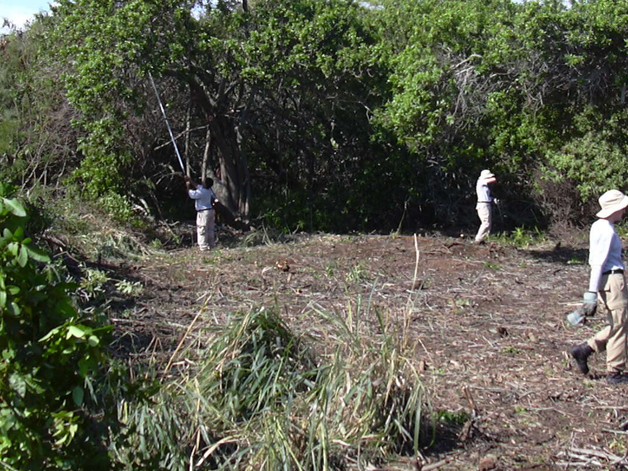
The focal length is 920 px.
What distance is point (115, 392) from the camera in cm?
525

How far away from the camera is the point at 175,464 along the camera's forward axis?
5356 mm

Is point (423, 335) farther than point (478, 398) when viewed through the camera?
Yes

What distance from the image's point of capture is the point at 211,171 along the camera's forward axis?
1809 cm

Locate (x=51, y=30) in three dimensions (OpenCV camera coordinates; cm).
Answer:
(-494, -384, 1701)

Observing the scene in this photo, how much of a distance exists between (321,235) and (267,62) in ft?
10.2

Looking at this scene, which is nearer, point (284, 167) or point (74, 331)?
point (74, 331)

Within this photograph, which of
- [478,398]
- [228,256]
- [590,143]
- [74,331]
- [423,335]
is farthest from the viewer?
[590,143]

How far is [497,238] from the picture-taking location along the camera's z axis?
16.5 meters

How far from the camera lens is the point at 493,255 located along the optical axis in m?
14.2

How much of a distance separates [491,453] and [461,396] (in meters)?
1.11

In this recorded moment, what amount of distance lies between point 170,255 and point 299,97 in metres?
4.60

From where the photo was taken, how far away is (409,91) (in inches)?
501

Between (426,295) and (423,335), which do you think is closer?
(423,335)

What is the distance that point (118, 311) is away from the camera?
9.31 meters

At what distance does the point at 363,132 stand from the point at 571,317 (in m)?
10.6

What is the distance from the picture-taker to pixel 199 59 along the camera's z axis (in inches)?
620

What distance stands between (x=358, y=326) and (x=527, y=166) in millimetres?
13145

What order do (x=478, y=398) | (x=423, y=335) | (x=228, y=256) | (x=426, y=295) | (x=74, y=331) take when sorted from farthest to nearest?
(x=228, y=256) > (x=426, y=295) > (x=423, y=335) > (x=478, y=398) > (x=74, y=331)

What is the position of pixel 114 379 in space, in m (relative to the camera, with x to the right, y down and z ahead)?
(-1.02, 0.73, 4.69)

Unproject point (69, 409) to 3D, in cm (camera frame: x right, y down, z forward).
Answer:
(-87, 62, 328)

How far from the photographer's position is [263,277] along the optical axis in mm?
11560

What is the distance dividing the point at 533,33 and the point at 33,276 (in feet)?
32.0
